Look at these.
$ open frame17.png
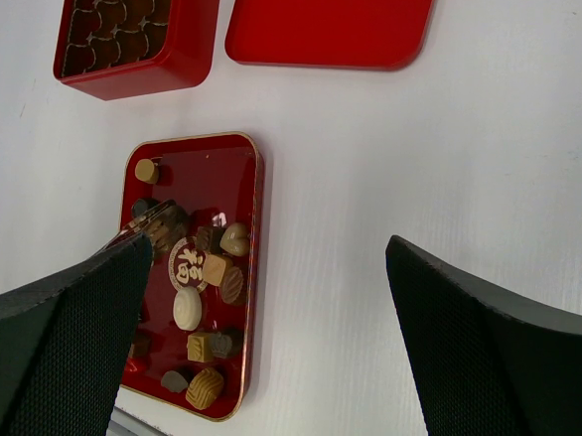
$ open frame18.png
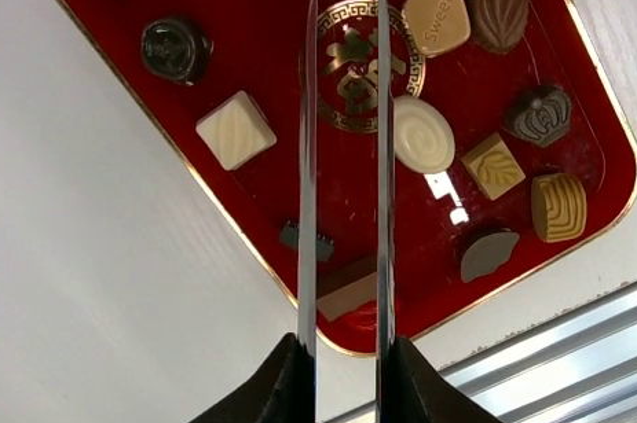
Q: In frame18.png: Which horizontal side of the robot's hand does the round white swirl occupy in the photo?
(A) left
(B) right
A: B
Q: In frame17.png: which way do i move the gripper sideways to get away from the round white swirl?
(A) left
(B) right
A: B
